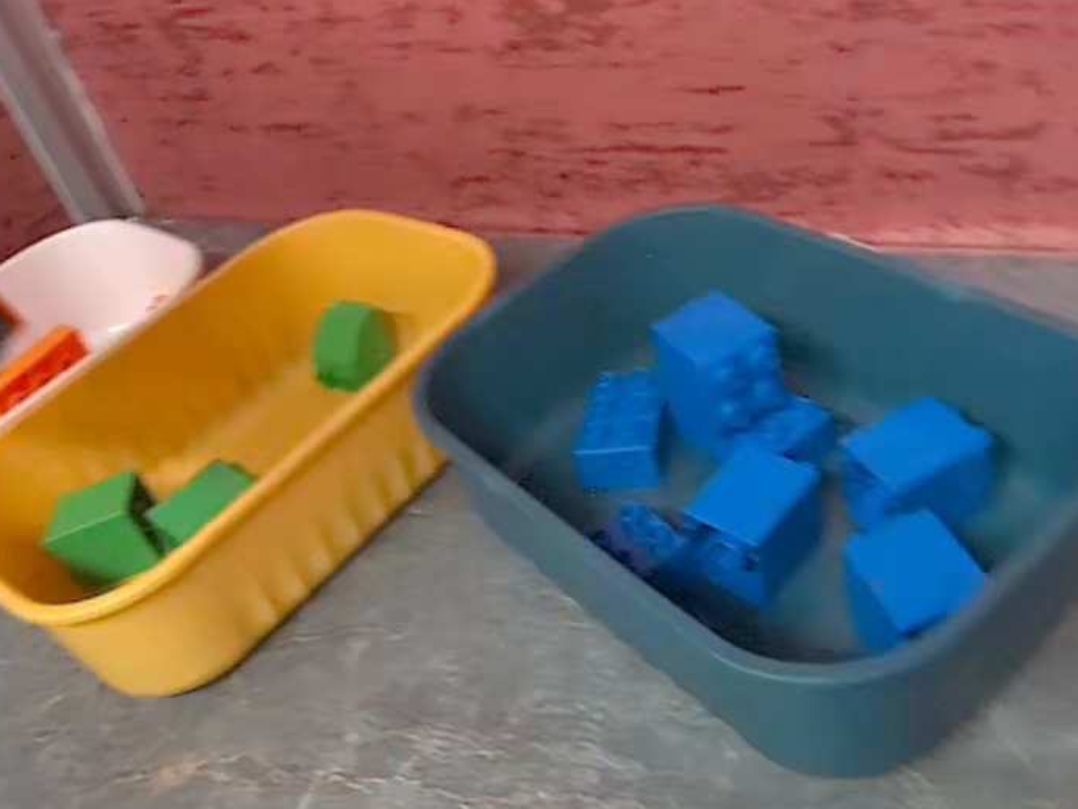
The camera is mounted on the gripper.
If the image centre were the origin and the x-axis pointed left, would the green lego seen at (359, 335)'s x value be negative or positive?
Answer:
Positive.
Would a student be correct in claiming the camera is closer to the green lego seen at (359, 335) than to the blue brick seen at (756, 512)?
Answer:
No.
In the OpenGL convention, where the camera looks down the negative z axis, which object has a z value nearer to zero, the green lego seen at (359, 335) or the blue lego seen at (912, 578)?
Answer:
The blue lego.
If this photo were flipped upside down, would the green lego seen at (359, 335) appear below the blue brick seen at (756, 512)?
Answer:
Yes.
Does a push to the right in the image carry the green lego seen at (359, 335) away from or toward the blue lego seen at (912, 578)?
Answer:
Toward.
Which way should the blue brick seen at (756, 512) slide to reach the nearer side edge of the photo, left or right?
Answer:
Right.
